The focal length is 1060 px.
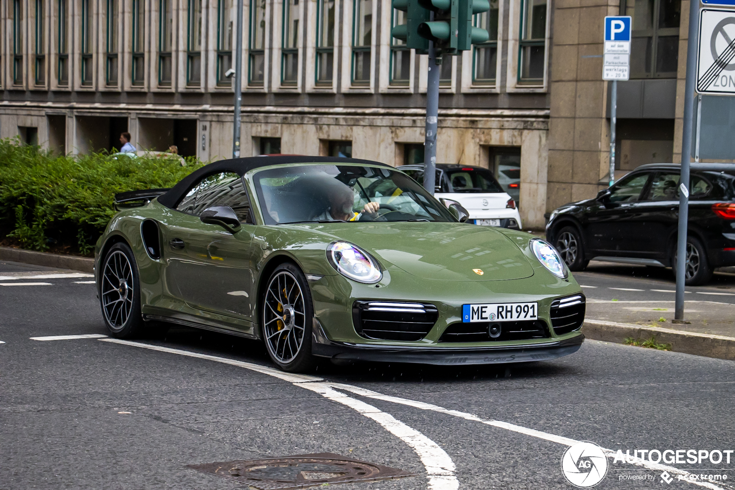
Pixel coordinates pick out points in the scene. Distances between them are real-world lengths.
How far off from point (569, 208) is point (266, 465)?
12.3 meters

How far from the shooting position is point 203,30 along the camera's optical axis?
119 feet

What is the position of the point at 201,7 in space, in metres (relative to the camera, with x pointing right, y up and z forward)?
(-5.71, 8.17, 36.47)

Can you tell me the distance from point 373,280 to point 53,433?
209 cm

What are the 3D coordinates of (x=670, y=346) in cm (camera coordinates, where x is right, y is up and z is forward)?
(231, -77, 809)

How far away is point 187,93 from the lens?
3666 centimetres

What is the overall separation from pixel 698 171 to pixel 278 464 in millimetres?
10666

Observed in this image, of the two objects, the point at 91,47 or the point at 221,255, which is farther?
the point at 91,47

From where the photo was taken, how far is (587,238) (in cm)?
1580

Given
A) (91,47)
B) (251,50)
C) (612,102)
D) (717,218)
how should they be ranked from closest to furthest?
1. (717,218)
2. (612,102)
3. (251,50)
4. (91,47)

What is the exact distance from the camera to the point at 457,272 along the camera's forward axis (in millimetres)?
6438

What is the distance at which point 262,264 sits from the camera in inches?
271

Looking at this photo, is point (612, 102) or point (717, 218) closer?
point (717, 218)

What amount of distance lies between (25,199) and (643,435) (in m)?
12.6

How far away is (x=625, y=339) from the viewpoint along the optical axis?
844 cm

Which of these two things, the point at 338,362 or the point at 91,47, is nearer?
the point at 338,362

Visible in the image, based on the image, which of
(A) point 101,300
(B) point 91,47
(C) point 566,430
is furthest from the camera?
(B) point 91,47

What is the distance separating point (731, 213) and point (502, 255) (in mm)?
7634

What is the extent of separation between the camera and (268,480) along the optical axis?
427 centimetres

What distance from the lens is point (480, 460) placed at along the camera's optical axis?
461cm

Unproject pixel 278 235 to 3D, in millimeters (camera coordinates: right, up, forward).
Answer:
(-578, 60, 6867)

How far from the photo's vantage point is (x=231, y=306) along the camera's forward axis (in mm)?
7219

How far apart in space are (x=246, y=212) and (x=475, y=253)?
1665 millimetres
